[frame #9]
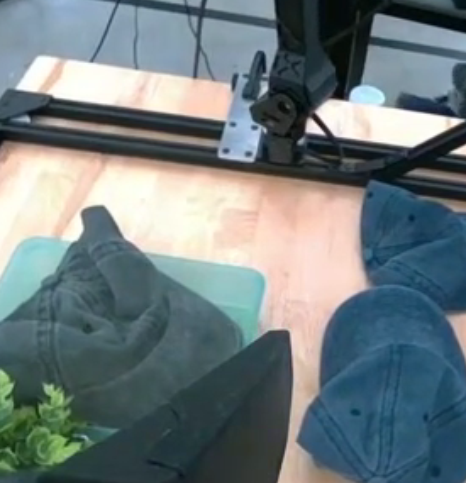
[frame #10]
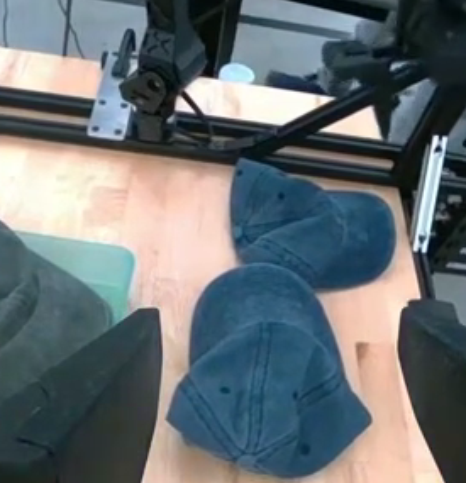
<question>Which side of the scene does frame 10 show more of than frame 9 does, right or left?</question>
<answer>right</answer>
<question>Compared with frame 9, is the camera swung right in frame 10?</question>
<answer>yes</answer>
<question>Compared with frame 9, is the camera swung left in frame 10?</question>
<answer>no</answer>
